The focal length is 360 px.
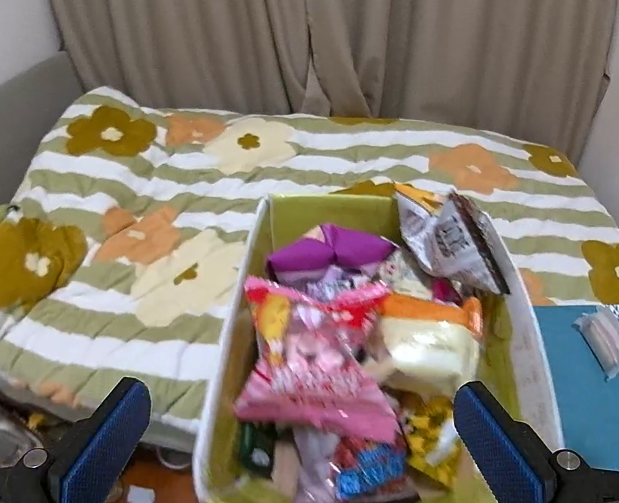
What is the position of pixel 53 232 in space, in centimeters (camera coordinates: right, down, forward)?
(-63.5, -6.3, 73.8)

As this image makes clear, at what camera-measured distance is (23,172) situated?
0.848 metres

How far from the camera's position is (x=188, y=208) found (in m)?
0.899

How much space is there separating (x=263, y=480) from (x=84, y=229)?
30.35 inches

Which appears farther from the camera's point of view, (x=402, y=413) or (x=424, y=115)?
(x=424, y=115)

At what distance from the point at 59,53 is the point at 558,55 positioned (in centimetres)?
192.3

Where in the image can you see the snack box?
(222, 367)

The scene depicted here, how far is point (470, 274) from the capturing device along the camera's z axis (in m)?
0.308

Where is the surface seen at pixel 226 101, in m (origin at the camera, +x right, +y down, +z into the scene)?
(-0.307, -0.572, 1.260)

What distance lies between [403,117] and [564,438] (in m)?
1.255

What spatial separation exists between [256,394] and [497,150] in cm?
122.2

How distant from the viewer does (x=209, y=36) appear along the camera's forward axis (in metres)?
1.092

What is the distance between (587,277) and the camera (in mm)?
726

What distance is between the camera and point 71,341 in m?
0.591

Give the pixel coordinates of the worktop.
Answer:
(597, 449)

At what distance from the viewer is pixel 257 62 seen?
1.154 metres

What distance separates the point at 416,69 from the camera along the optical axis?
1171 millimetres

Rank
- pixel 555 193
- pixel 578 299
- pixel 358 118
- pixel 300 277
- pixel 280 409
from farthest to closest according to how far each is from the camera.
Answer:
pixel 358 118 → pixel 555 193 → pixel 578 299 → pixel 300 277 → pixel 280 409

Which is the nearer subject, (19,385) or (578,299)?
(19,385)
